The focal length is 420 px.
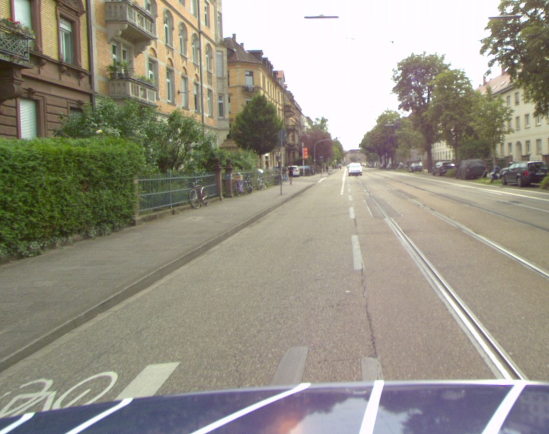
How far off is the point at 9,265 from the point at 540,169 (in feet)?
72.7

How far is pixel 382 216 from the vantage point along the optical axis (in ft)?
40.8

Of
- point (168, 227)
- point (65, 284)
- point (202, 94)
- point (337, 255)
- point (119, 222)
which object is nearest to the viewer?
point (65, 284)

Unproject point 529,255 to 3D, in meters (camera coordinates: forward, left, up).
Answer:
(6.27, -4.24, -0.69)

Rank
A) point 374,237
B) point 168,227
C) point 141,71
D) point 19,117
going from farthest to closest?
point 141,71, point 19,117, point 168,227, point 374,237

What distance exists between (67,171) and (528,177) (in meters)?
20.6

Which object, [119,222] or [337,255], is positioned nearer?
[337,255]

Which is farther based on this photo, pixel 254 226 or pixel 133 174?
pixel 254 226

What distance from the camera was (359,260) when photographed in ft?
23.3

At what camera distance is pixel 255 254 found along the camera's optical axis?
884 cm

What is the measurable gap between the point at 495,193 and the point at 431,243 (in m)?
11.7

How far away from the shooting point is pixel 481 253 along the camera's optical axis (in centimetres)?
679

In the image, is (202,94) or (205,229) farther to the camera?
(202,94)

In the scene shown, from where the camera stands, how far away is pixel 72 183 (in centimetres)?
962

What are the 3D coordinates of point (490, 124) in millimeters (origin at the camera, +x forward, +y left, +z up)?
(27330, -15744, 6616)

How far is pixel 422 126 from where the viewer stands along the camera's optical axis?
161 ft

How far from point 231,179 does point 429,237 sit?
43.3ft

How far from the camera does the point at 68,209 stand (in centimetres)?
951

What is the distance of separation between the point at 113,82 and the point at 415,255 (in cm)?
1952

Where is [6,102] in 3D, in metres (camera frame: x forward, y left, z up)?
(16.01, 8.31, 3.83)

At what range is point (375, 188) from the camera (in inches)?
993

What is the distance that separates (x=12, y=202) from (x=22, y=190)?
0.29 meters

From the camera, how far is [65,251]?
9567 mm
